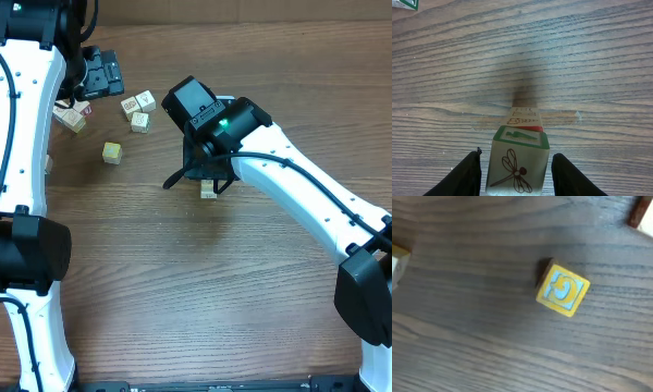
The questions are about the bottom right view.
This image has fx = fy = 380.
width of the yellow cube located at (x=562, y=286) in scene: 3.1 centimetres
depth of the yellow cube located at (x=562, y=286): 26.5 centimetres
